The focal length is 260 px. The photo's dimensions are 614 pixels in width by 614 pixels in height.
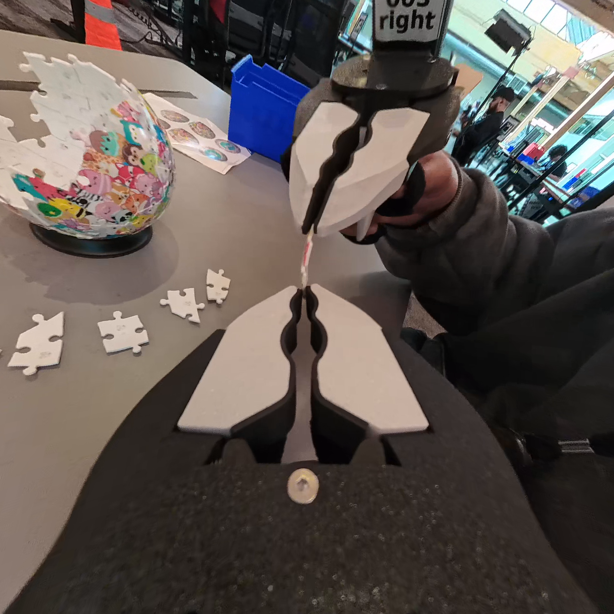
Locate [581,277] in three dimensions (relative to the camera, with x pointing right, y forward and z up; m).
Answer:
(0.291, 0.273, 0.032)

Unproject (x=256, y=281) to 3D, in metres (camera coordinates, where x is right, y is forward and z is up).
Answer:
(-0.057, 0.292, 0.029)

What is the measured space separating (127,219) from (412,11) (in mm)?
230

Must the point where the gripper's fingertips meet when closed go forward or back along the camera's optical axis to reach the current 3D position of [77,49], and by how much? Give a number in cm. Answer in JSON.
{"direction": "forward", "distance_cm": 32.0}

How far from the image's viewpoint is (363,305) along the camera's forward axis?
0.345 metres

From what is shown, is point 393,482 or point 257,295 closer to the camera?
point 393,482

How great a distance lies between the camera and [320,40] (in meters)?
1.699

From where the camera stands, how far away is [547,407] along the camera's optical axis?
0.222m

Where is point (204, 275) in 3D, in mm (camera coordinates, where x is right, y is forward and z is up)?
(-106, 267, 33)

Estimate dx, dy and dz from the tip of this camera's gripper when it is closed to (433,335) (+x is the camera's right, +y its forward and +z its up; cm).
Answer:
(21.6, 29.3, -5.8)

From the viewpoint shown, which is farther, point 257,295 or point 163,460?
point 257,295

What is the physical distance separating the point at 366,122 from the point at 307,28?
2.362 metres

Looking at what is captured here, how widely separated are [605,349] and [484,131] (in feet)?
12.371

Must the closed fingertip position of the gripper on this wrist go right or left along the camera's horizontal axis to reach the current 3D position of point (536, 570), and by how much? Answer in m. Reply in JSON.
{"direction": "right", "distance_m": 0.039}

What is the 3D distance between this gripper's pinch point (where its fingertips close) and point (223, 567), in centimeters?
11.5

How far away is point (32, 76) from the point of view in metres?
0.357

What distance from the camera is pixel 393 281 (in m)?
0.416

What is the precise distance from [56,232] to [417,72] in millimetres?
298

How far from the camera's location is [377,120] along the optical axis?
0.138 metres

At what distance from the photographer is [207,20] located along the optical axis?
2088mm

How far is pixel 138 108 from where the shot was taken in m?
0.183

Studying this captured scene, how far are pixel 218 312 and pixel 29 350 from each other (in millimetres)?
126

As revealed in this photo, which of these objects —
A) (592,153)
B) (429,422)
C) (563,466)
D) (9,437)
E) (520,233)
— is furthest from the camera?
(592,153)

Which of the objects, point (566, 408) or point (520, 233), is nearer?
point (566, 408)

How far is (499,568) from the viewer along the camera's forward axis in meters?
0.040

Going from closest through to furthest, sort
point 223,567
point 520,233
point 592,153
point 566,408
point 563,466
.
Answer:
point 223,567, point 563,466, point 566,408, point 520,233, point 592,153

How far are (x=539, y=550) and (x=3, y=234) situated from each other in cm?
34.5
